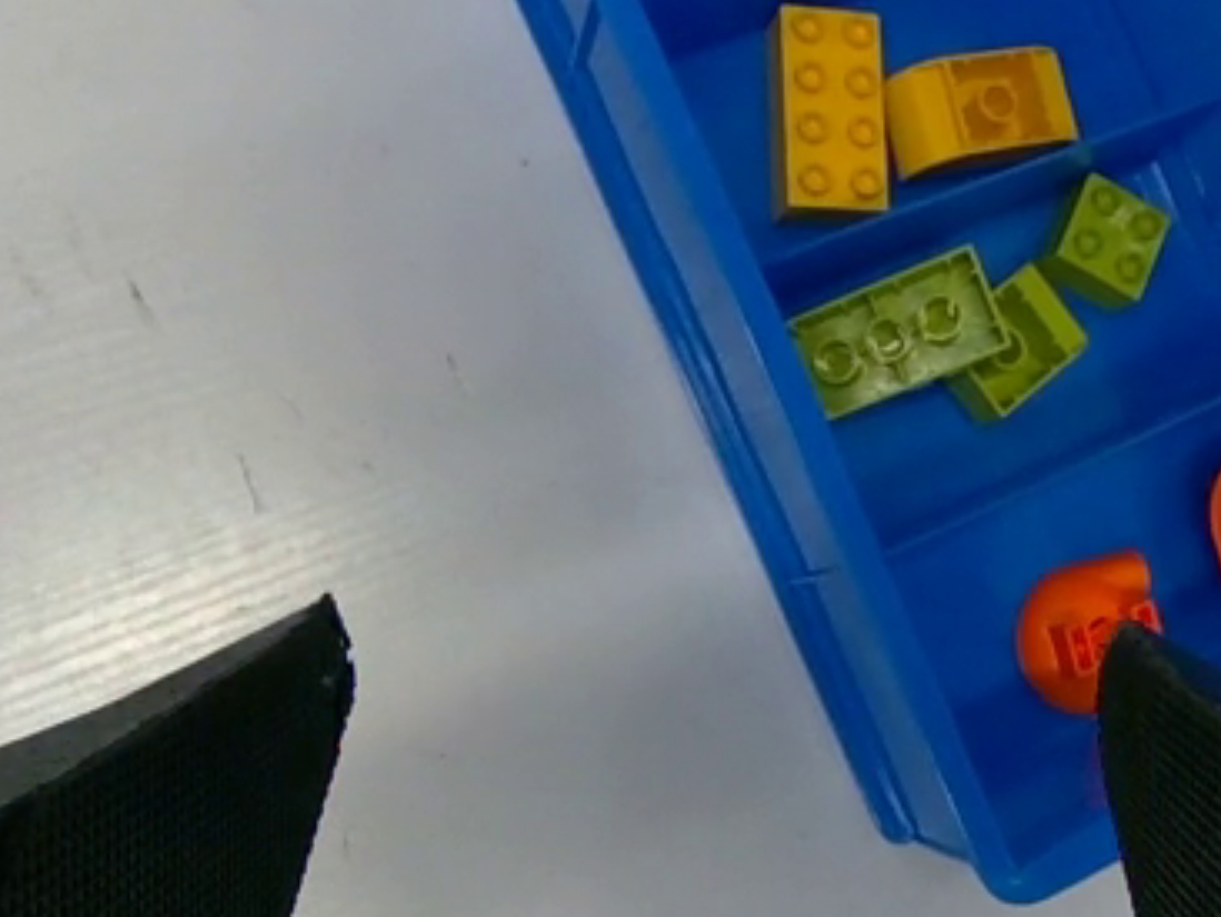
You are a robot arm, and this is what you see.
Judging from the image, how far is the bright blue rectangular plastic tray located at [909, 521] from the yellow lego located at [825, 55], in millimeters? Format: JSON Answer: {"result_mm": 145}
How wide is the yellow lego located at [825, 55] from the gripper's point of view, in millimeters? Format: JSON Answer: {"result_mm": 33}
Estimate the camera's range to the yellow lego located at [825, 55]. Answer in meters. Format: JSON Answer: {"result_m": 0.398}
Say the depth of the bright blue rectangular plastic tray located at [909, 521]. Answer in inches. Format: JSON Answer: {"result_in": 16.0}
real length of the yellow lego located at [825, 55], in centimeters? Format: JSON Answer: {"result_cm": 6.3}
